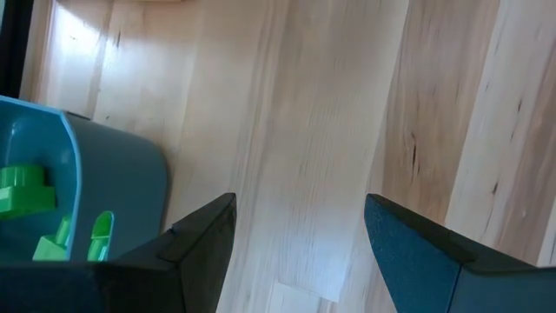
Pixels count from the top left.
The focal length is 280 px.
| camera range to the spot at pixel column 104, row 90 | 0.229 m. |
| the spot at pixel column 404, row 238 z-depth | 0.079 m. |
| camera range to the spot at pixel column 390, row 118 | 0.162 m. |
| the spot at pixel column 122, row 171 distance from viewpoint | 0.158 m. |
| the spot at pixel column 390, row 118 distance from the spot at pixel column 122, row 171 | 0.156 m. |
